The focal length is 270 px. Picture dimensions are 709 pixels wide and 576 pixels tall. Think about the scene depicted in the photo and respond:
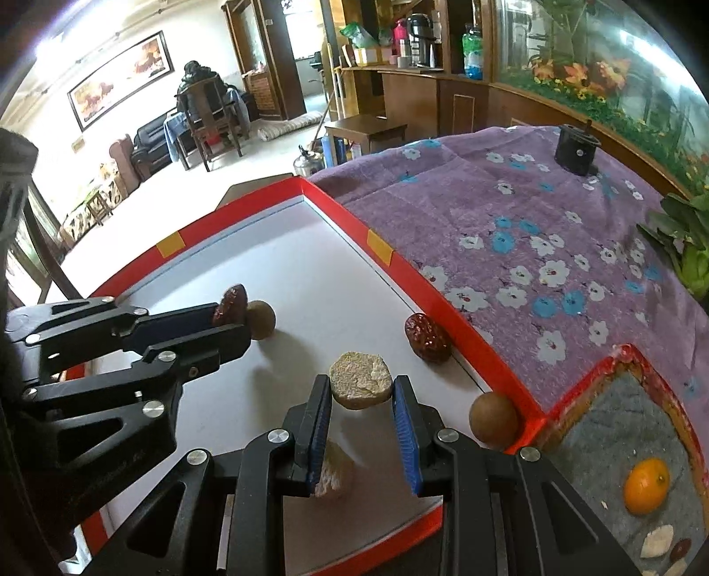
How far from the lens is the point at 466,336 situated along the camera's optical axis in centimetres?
12.4

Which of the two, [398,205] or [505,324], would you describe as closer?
[505,324]

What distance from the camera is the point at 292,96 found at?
99.72 inches

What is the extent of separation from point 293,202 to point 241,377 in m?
0.166

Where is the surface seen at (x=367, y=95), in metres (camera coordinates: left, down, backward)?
(-0.068, -1.584, -1.499)

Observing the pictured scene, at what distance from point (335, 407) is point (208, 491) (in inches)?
3.18

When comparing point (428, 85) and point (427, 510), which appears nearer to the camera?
point (427, 510)

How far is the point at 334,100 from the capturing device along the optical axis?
154.8 cm

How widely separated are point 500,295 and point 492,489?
0.130 meters

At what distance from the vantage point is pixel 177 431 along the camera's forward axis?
0.123 metres

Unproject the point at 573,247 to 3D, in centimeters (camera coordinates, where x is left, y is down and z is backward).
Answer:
(-18.6, -5.8, -17.6)

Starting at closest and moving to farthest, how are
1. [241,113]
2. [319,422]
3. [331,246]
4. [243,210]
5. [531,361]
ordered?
1. [319,422]
2. [531,361]
3. [331,246]
4. [243,210]
5. [241,113]

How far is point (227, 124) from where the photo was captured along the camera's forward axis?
2137 mm

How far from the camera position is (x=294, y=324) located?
15.9 cm

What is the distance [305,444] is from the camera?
74 millimetres

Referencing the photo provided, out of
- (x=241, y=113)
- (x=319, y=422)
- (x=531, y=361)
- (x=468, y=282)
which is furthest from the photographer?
(x=241, y=113)

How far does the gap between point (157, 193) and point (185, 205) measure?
38.23 inches

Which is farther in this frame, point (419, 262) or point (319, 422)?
point (419, 262)

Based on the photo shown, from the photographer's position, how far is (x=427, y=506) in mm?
98

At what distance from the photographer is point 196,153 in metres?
2.540

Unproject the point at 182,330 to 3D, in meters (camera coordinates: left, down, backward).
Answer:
(0.086, 0.008, -0.115)

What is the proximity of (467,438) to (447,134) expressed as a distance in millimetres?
1485

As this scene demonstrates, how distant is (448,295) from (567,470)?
0.129 m
